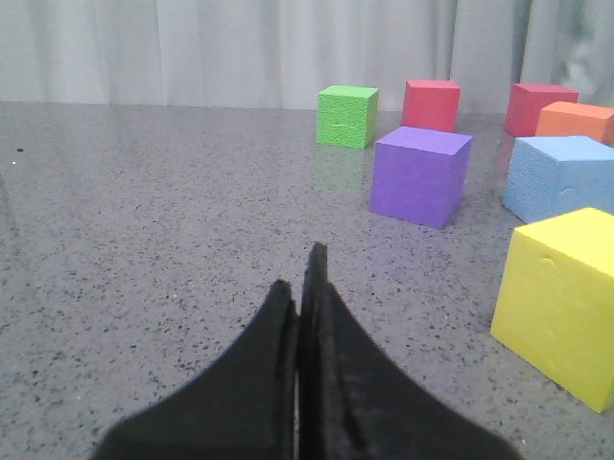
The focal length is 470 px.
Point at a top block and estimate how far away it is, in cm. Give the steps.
Pixel: (432, 101)
Opposite edges: (403, 100), (458, 107)
Span in pixels = √((458 − 403)² + (107 − 100)²) = 55 px
Physical span ≈ 6.8 cm
Depth = focal length × physical span ÷ span in pixels = 470 × 6.8 ÷ 55 = 58.1 cm
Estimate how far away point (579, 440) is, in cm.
18.9
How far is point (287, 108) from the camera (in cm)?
74.8
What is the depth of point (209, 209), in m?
0.387
